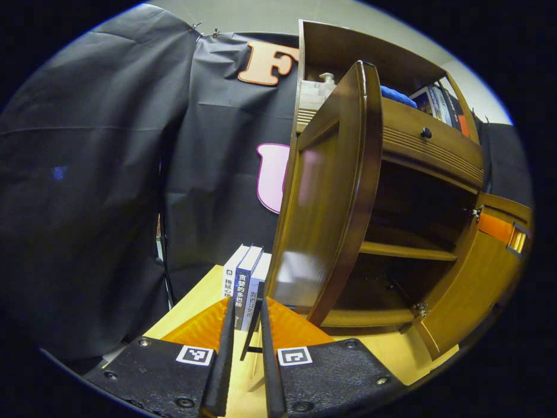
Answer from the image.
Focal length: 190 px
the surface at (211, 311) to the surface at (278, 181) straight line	59.6 cm
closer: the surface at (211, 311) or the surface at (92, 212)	the surface at (211, 311)
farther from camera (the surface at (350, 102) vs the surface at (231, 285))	the surface at (231, 285)
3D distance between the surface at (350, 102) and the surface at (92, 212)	51.4 cm
